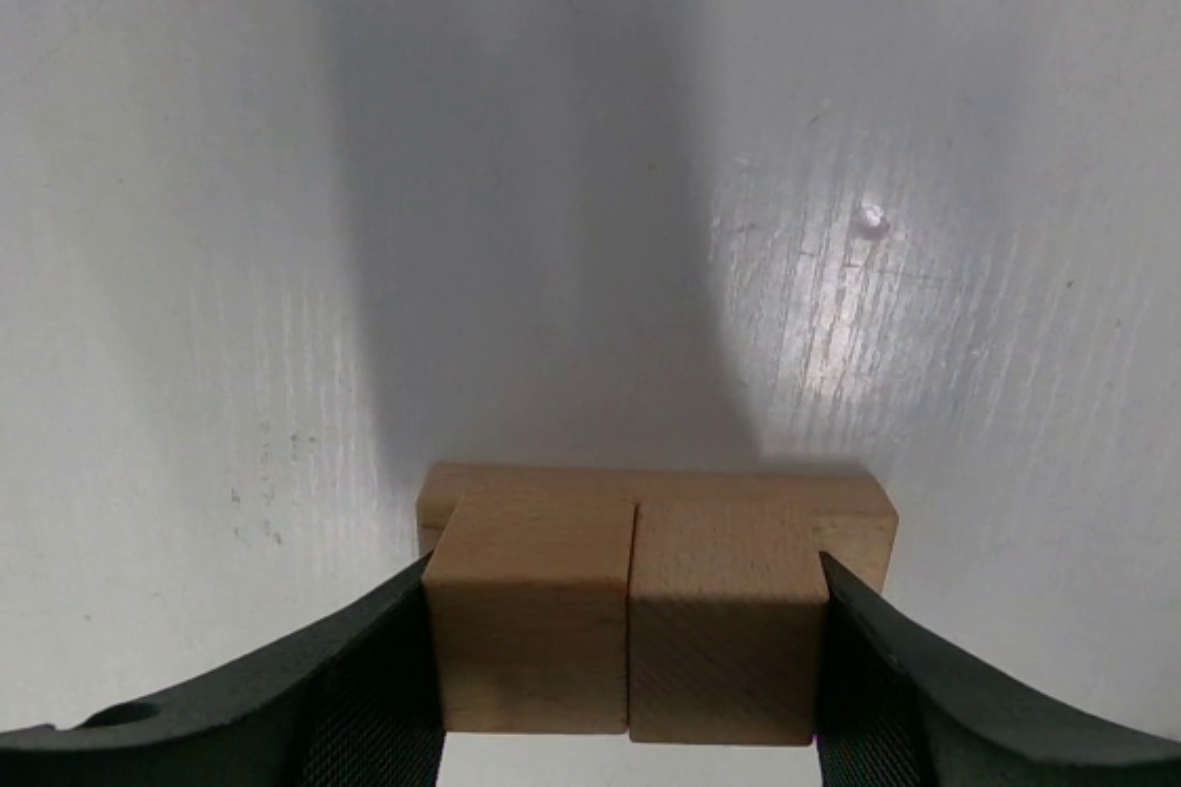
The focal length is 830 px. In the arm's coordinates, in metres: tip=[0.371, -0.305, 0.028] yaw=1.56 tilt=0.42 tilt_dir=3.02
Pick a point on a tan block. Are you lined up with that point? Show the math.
Tan block: pixel (727, 598)
Where the gripper would land: (633, 564)
Gap right in the picture ≈ 0.014 m
Gap up in the picture ≈ 0.011 m (measured in the arm's xy plane; from this camera angle, the point appears below the landing spot)
Picture right, in the arm's axes = (cos(yaw), sin(yaw)) = (cos(1.56), sin(1.56)) = (0.011, 1.000)
Picture up, in the arm's axes = (-sin(yaw), cos(yaw)) = (-1.000, 0.011)
Move = gap right × picture right + gap up × picture up = 0.014 × (0.011, 1.000) + 0.011 × (-1.000, 0.011) = (-0.011, 0.014) m
Target = tip + move = (0.371, -0.305) + (-0.011, 0.014) = (0.360, -0.291) m
Length of the move = √((-0.011)² + 0.014²) = 0.018 m
Lined up (within 0.02 m)? 0.018 < 0.02, so yes
